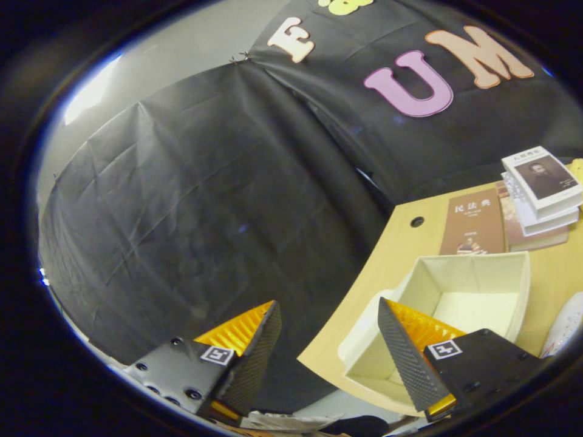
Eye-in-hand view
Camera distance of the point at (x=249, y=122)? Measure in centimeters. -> 74.9 centimeters
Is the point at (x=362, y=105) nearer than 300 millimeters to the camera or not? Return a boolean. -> false
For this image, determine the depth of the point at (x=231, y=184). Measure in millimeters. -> 702 millimeters
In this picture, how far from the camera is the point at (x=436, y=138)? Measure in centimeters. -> 57.3 centimeters
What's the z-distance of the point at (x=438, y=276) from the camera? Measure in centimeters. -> 28.2 centimeters
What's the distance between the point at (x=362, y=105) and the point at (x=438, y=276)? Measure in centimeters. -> 80.0 centimeters
